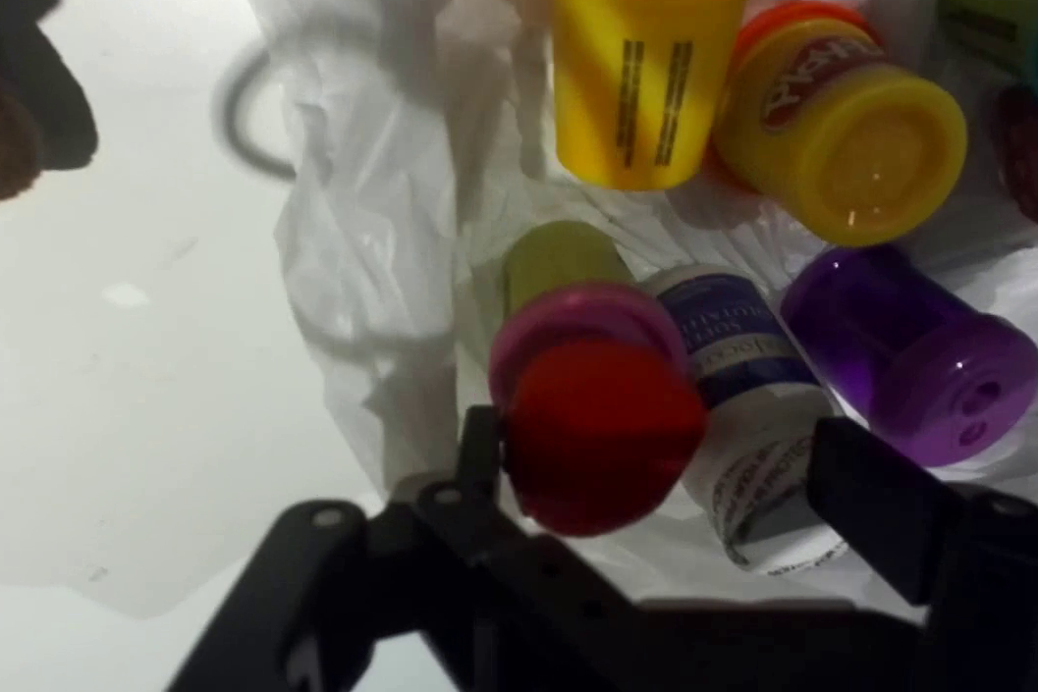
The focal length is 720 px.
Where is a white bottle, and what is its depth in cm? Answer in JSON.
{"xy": [748, 397], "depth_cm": 16.8}
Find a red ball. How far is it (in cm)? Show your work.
Position in the image: (602, 437)
Edges: (517, 388), (674, 485)
Apparent size = √((674 - 517)² + (485 - 388)²) = 185 px
Actual size ≈ 3.8 cm
Depth = focal length · actual size / apparent size = 720 · 3.8 / 185 = 14.8 cm
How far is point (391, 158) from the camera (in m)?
0.15
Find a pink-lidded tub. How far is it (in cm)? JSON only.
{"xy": [581, 310], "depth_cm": 16.4}
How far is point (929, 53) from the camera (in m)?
0.19
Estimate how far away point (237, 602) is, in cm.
9.4
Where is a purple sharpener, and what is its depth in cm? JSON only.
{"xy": [916, 358], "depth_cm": 18.9}
